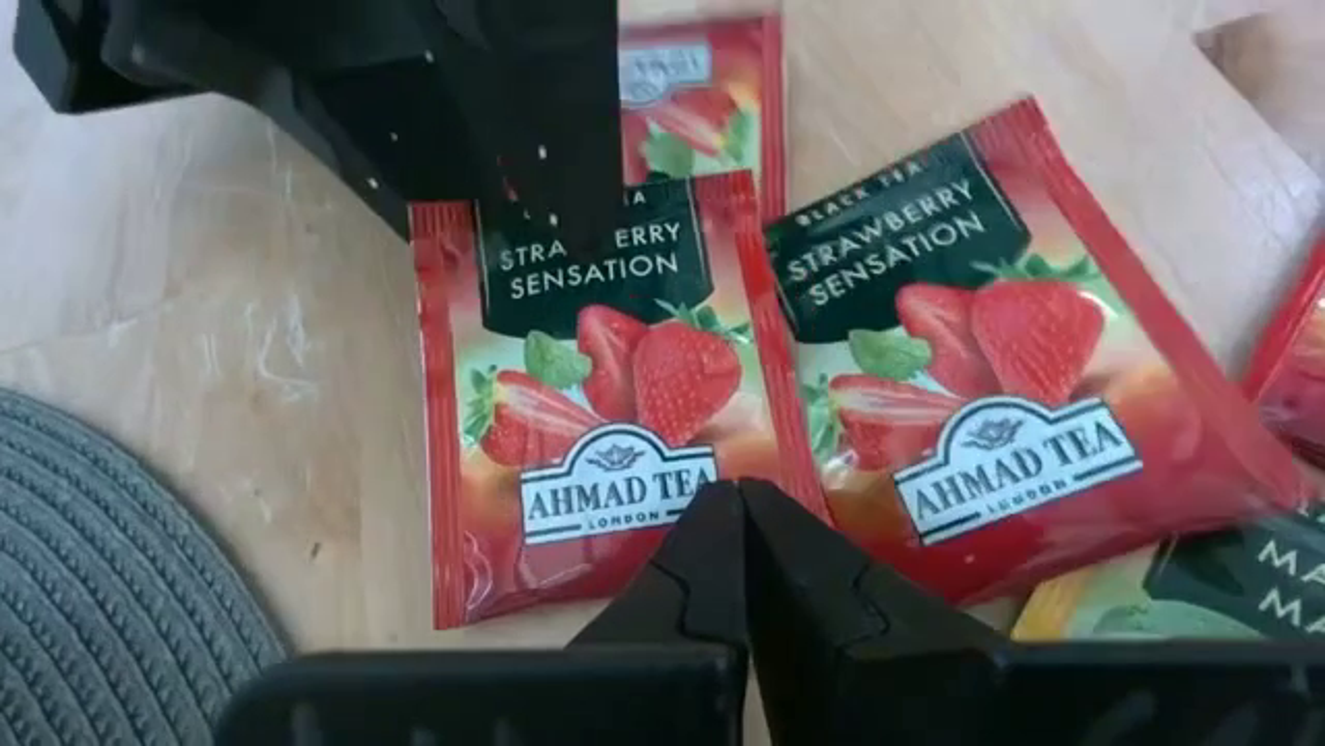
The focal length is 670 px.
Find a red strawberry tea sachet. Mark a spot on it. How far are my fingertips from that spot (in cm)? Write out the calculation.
Where the fingertips would meet: at (730, 496), depth ≈ 11.0 cm
Red strawberry tea sachet: at (1038, 436), depth ≈ 10.1 cm
Ahead = object depth - fingertip depth = 10.1 - 11.0 = -0.9 cm
Right of the fingertips ≈ 4.6 cm
Down from the fingertips ≈ -1.0 cm
Straight-line distance = √(ahead² + right² + down²) = √((-0.9)² + 4.6² + (-1.0)²) = 4.8 cm
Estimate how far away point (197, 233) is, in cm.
15.8
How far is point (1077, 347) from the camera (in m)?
0.104
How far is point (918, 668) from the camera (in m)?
0.045
